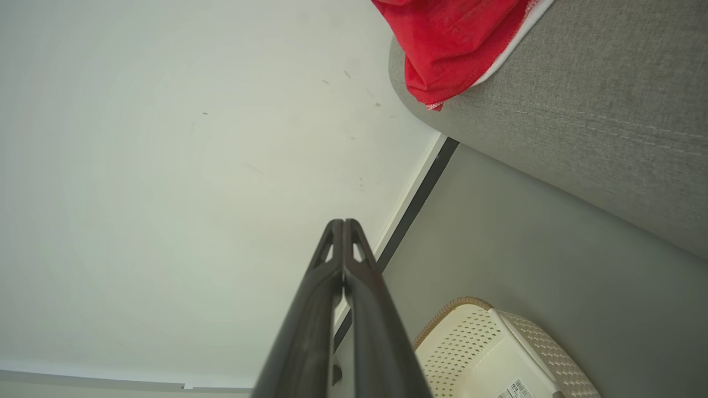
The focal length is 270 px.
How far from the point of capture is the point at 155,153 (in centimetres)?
55.9

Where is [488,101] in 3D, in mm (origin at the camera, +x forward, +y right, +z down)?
(229, 117, -100)

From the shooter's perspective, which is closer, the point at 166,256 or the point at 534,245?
the point at 534,245

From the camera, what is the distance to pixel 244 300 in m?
0.809

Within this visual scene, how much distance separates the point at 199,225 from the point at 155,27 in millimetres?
415

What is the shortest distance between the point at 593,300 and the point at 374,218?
1.606 feet

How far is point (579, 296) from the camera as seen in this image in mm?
390

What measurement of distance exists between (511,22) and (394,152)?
0.477 meters

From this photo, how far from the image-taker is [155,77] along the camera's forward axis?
0.491m

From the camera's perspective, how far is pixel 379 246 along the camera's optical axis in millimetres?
793

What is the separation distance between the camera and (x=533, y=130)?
0.199m

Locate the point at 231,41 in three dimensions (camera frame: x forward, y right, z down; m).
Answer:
(0.488, -0.230, -0.328)

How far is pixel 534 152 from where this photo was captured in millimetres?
220

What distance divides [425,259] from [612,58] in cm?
62.6

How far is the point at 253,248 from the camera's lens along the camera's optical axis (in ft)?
2.372

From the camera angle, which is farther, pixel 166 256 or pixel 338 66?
pixel 166 256

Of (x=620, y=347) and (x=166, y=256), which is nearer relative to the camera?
(x=620, y=347)

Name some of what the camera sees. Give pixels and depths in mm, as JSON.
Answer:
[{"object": "seat", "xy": [581, 121], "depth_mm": 158}, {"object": "clothing", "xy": [453, 44], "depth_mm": 204}, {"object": "basket", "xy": [470, 338], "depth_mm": 471}]
